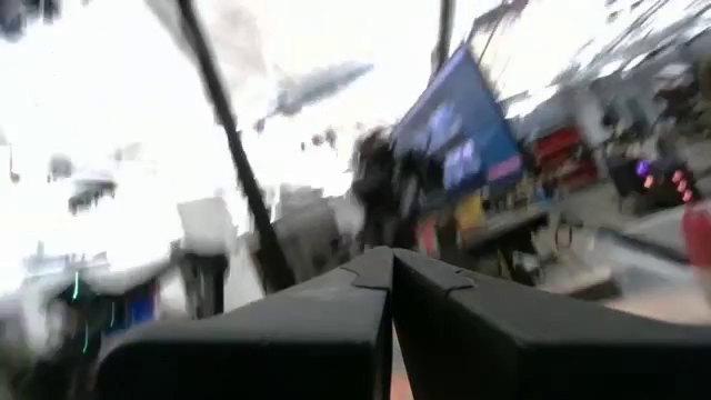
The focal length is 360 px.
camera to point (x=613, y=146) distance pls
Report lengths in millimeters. 4731 mm from the camera.
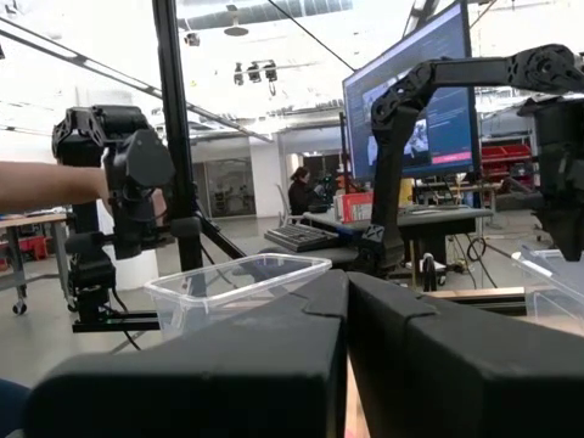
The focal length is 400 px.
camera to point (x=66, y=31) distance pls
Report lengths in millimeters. 4007 mm from the camera.
